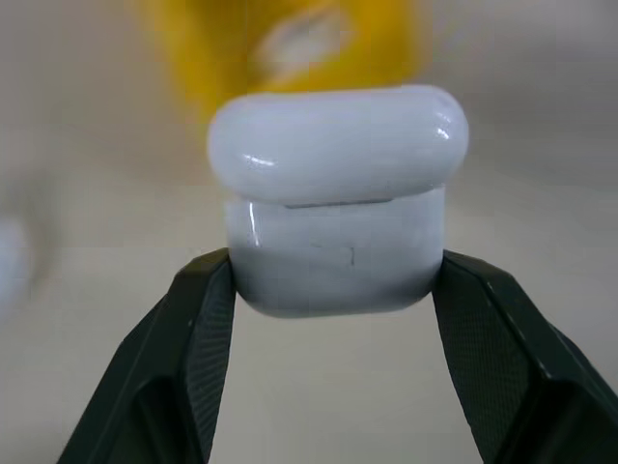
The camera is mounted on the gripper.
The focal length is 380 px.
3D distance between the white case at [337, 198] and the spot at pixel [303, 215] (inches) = 0.3
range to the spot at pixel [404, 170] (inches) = 2.9
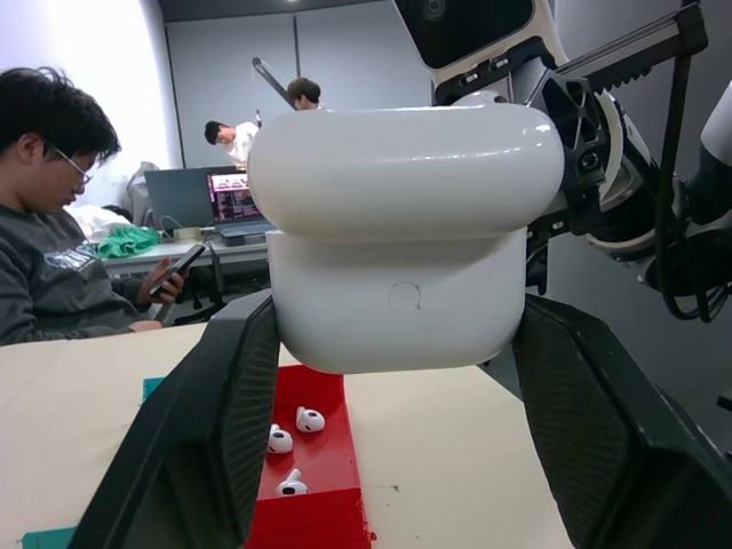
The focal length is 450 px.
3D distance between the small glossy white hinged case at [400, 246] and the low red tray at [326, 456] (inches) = 9.7
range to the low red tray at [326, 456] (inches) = 11.6
